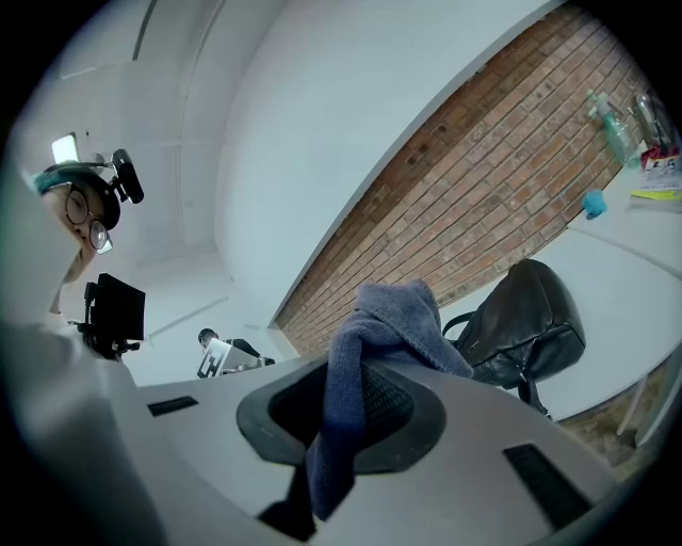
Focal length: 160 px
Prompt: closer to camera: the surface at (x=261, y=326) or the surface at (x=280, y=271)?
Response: the surface at (x=280, y=271)

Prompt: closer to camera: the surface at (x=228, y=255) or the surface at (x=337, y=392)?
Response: the surface at (x=337, y=392)

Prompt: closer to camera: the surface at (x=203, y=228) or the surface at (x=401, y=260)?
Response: the surface at (x=401, y=260)

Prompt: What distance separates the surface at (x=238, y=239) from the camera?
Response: ~1.63 meters

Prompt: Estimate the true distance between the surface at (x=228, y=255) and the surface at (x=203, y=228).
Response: ~0.67 meters

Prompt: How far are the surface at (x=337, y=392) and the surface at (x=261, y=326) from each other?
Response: ~2.43 meters

